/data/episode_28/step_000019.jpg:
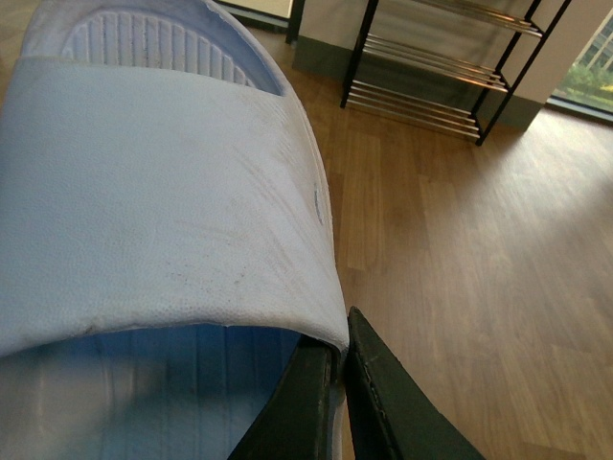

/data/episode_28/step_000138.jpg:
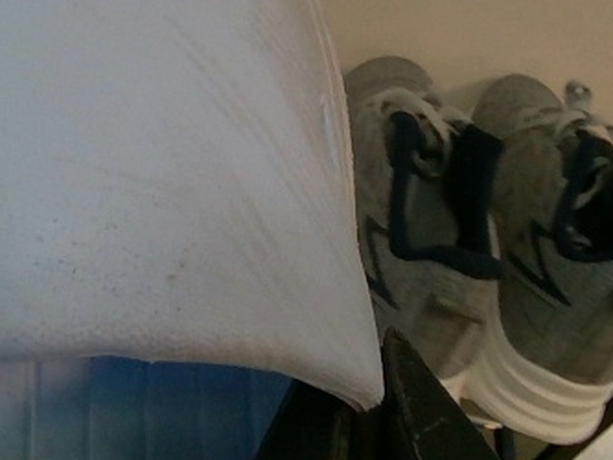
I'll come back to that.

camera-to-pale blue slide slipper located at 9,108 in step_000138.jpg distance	0.072 meters.
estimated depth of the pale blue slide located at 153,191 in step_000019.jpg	0.072 meters.
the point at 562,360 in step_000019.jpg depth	0.710 meters.
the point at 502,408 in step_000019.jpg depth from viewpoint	0.609 meters.
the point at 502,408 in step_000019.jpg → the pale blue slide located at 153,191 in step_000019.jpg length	0.700 meters.
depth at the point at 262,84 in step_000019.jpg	0.115 meters.
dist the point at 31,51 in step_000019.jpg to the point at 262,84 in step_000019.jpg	0.062 meters.
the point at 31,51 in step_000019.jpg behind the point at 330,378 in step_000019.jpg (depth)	0.024 meters.
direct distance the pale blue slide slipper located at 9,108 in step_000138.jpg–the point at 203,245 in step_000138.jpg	0.024 meters.
